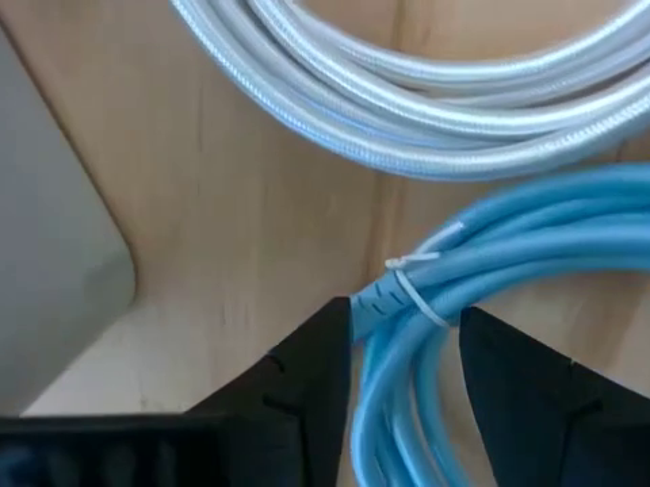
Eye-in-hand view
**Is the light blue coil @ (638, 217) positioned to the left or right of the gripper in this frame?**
Right, I think.

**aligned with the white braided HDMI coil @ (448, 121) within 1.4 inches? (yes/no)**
No

